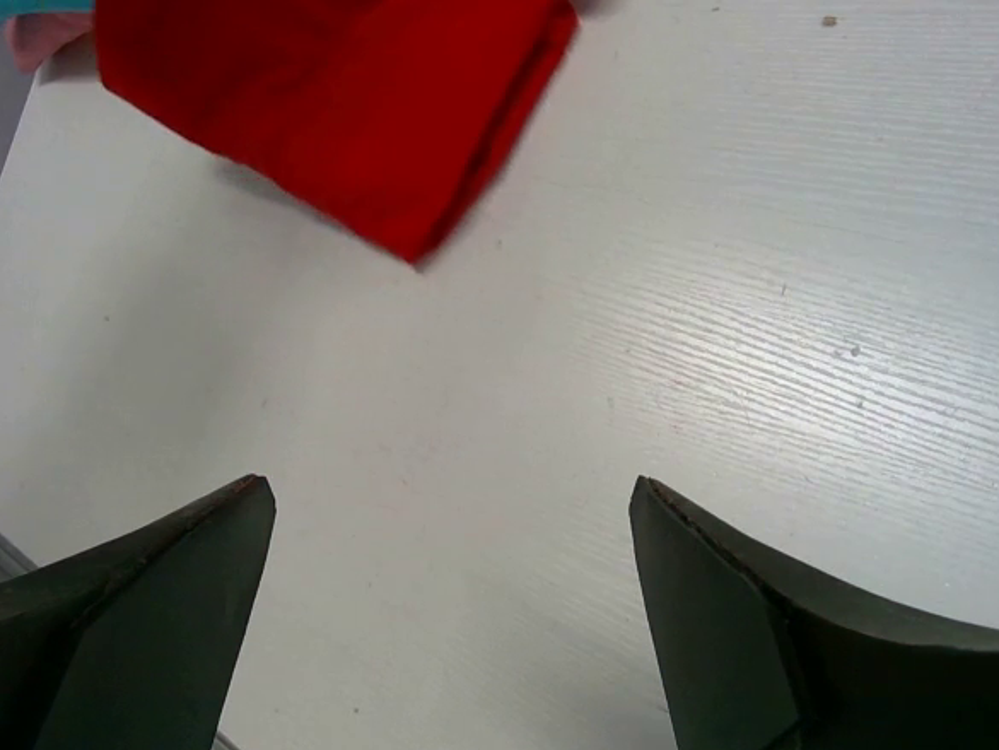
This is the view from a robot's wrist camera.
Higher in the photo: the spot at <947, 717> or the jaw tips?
the jaw tips
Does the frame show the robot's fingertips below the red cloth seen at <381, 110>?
yes
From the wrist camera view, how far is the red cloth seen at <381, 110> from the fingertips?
32.2 centimeters
